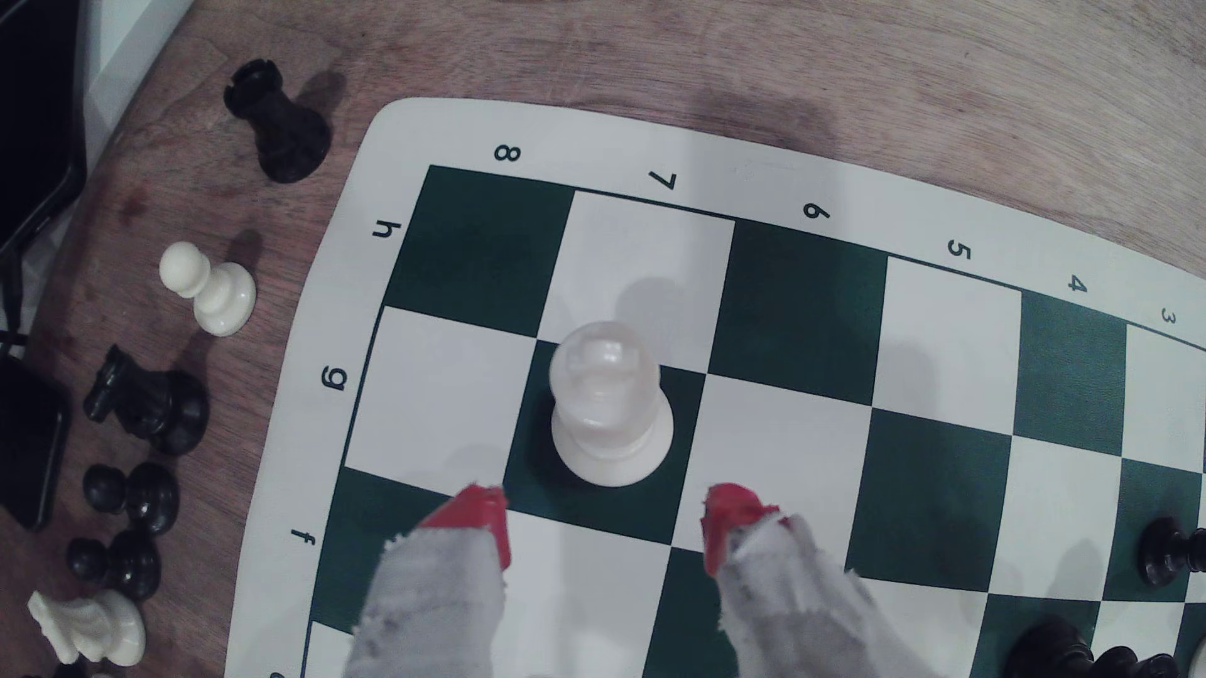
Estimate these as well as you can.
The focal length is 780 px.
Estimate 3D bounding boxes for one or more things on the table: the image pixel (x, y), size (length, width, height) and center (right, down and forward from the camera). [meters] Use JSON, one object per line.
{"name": "white chess pawn", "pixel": [223, 295], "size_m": [0.017, 0.013, 0.029], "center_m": [-0.093, -0.012, 0.160]}

